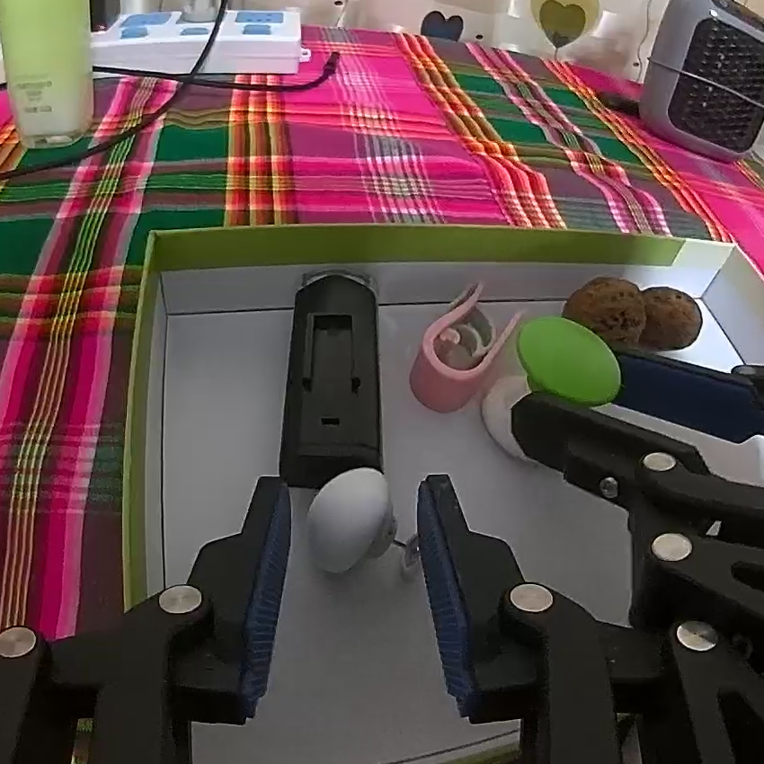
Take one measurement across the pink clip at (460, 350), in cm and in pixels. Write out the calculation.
Physical span ≈ 2.3 cm
Edge pixels: (428, 328), (493, 373)
Apparent span = √((493 - 428)² + (373 - 328)²) = 79 px
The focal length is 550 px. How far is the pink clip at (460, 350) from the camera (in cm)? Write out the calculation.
Depth = focal length · physical span / apparent span = 550 · 2.3 / 79 = 16.0 cm
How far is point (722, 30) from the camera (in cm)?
28.4
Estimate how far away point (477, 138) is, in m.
0.298
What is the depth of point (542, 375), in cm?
14.2
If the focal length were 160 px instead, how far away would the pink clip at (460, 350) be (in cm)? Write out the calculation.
Depth = focal length · physical span / apparent span = 160 · 2.3 / 79 = 4.7 cm
